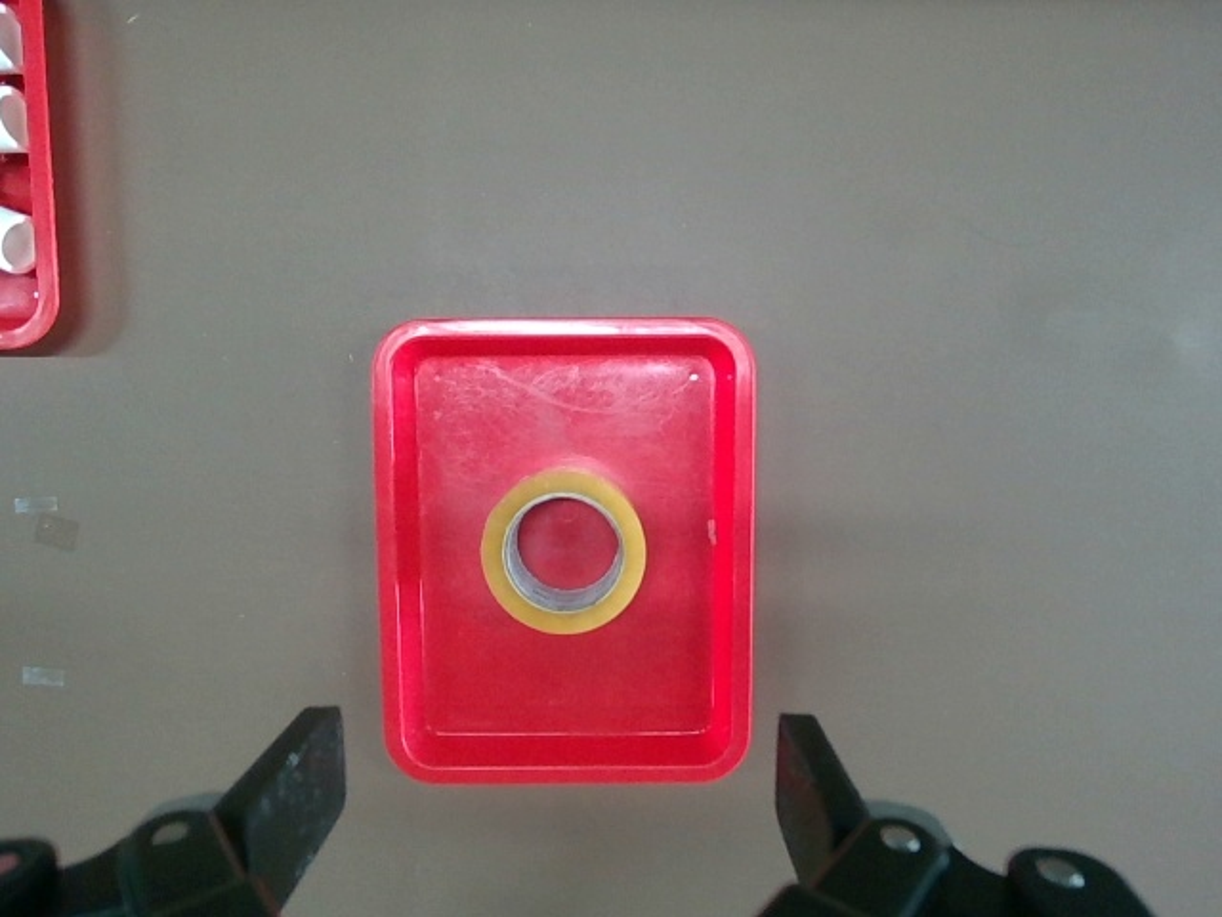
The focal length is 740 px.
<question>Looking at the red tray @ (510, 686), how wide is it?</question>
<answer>264 mm</answer>
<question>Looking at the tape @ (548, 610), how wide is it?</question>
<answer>110 mm</answer>
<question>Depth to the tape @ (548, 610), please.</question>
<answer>504 mm</answer>
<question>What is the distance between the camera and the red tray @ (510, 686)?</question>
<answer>558 mm</answer>
